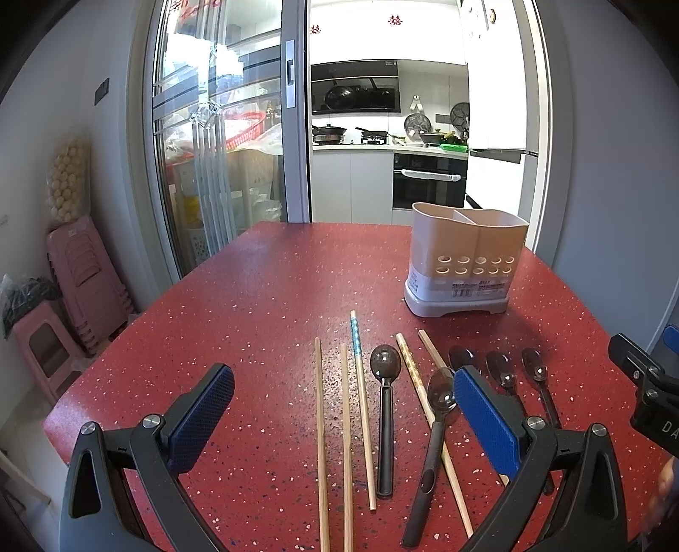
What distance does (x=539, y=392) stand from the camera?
0.203 m

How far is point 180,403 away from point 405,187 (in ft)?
6.950

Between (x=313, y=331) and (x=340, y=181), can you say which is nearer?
(x=313, y=331)

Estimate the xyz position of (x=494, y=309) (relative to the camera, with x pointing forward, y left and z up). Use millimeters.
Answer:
(324, -213, -26)

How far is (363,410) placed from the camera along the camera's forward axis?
0.699 feet

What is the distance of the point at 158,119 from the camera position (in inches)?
26.00

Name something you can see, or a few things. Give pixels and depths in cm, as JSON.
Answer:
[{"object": "red speckled table", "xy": [254, 297], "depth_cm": 38.1}]

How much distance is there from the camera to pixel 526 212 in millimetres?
617

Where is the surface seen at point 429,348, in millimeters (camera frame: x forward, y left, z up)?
(273, -96, -64)

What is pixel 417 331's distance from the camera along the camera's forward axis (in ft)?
1.008

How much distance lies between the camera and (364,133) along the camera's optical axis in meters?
1.989

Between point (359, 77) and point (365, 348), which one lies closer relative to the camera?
point (365, 348)

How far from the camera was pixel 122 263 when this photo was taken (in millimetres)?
1001

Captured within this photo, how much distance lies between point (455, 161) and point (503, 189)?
1199 millimetres

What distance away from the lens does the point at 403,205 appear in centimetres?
201.1

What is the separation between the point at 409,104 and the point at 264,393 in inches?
103.70

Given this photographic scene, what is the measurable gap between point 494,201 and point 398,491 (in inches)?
40.95

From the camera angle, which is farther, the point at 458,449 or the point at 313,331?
the point at 313,331
